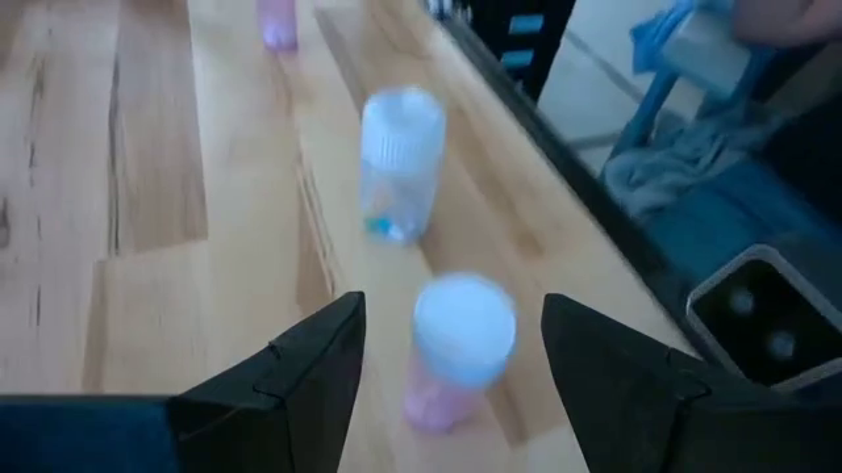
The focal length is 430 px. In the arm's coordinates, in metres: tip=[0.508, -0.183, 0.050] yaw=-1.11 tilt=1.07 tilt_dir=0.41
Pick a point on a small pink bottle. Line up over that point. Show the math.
Small pink bottle: pixel (276, 33)
Spot straight below the gripper: (463, 314)
Error right in the picture ≈ -0.104 m
Error up in the picture ≈ 0.228 m
Picture right, in the arm's axes = (cos(yaw), sin(yaw)) = (cos(-1.11), sin(-1.11)) = (0.445, -0.896)
Picture up, in the arm's axes = (-sin(yaw), cos(yaw)) = (0.896, 0.445)
Move = error right × picture right + error up × picture up = -0.104 × (0.445, -0.896) + 0.228 × (0.896, 0.445) = (0.158, 0.195) m
Goal = tip + move = (0.508, -0.183) + (0.158, 0.195) = (0.666, 0.012) m
Distance to move = √(0.158² + 0.195²) = 0.251 m
Lined up before the move (within 0.02 m)? 0.251 ≥ 0.02, so no
